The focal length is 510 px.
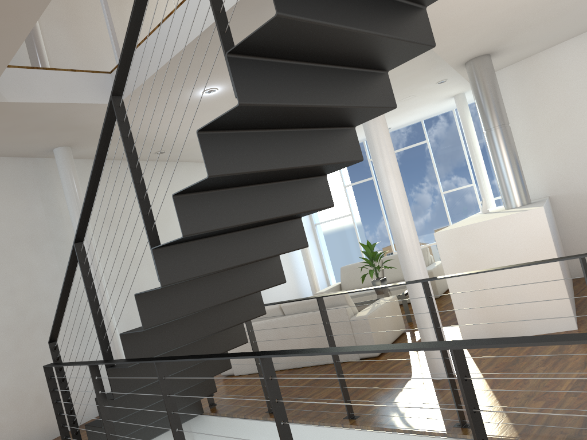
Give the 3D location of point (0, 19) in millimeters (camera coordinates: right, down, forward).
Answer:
(-1376, -1004, 2389)

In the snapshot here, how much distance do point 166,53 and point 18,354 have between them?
266cm

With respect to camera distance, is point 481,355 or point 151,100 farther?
point 151,100

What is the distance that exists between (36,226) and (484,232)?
146 inches

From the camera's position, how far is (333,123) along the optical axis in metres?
2.22

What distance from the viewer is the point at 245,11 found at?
116 inches

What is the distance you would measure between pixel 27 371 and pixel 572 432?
12.7ft

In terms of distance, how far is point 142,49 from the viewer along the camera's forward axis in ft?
11.5

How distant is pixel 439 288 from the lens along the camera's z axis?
5.92 meters

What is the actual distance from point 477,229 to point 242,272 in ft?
5.96

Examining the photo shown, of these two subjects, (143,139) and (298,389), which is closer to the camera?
(298,389)

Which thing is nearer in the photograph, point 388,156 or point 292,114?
point 292,114

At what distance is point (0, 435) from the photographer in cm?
381

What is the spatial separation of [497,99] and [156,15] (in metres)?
2.88

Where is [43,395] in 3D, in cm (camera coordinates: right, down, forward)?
(-205, 133, 417)

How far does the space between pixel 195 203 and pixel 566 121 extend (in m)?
4.18

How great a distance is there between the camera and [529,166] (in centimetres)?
509

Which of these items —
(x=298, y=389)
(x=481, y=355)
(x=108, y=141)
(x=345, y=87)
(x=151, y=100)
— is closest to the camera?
(x=345, y=87)

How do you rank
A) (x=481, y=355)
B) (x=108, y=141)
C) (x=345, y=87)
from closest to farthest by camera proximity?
(x=345, y=87)
(x=108, y=141)
(x=481, y=355)

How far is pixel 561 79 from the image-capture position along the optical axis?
477 cm

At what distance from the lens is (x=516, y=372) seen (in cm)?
289

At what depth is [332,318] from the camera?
13.5 ft

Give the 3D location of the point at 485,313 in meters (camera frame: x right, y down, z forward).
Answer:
(1.37, 0.57, 3.62)
